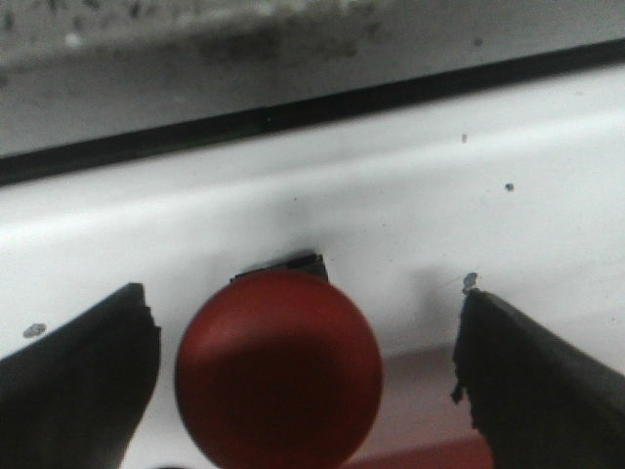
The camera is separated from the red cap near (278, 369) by 3.4 inches.
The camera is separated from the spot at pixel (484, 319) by 3.8 inches.
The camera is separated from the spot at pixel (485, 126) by 6.7 inches.
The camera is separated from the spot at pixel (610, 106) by 6.7 inches.
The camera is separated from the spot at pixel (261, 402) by 3.4 inches.
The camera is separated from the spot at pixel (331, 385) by 3.4 inches.
